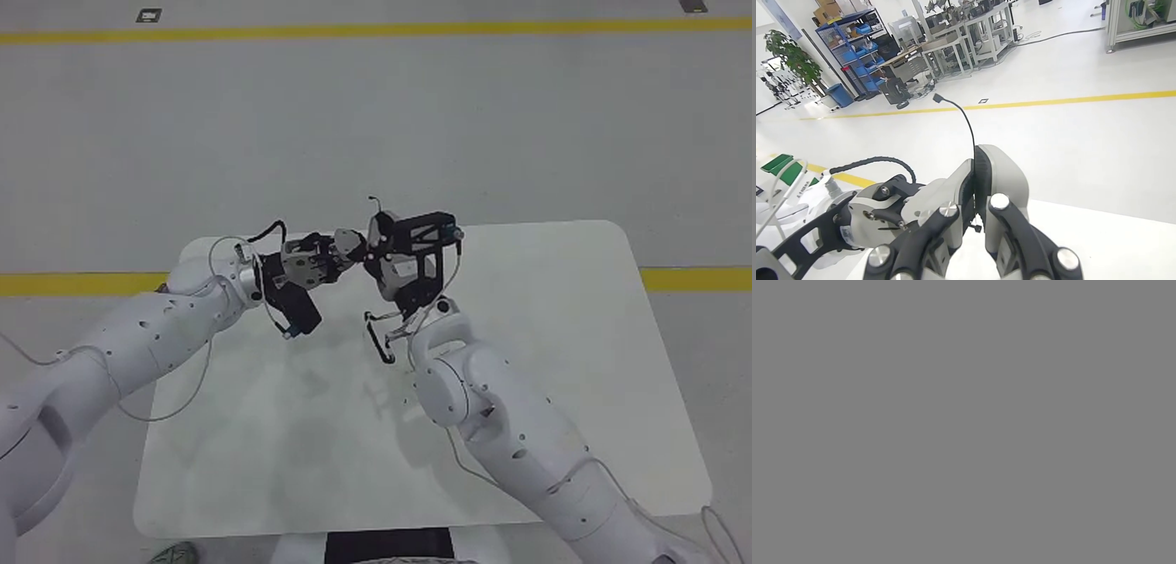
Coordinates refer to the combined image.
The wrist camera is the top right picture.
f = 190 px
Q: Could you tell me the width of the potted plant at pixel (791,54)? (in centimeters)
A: 63.1
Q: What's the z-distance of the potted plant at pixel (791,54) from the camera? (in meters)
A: 4.645
